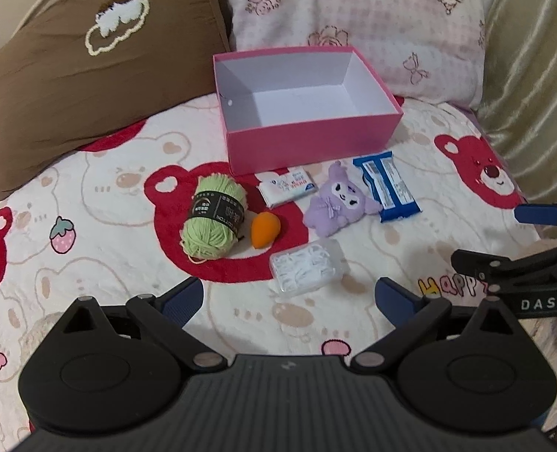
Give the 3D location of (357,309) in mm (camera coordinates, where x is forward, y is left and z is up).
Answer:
(364, -109, -118)

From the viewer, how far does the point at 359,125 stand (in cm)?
40.0

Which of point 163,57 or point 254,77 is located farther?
point 254,77

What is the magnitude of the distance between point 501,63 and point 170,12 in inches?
40.08

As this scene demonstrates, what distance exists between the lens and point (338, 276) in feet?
1.214

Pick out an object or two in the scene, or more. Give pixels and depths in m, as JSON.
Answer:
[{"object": "blue snack packet", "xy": [389, 191], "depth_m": 0.431}, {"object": "pink pillow", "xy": [376, 36], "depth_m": 0.468}, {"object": "orange sponge", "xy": [264, 230], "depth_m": 0.385}, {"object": "purple plush", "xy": [338, 205], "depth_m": 0.402}, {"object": "brown pillow", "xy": [91, 72], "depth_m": 0.378}, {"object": "pink box", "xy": [313, 144], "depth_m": 0.420}]

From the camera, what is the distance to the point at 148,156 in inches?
18.04

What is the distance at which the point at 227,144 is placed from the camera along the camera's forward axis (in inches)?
14.60

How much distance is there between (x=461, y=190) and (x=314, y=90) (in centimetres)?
37.4

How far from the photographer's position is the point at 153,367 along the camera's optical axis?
55mm

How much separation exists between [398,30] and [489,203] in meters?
0.423

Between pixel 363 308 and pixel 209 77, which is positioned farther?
pixel 209 77

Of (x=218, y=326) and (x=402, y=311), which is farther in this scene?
(x=218, y=326)

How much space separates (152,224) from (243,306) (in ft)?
0.626

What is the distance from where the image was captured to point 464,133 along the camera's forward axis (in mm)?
529

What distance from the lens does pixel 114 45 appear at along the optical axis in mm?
367

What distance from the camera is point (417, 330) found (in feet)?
0.234

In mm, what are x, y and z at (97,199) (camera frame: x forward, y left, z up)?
(417, 324, 44)
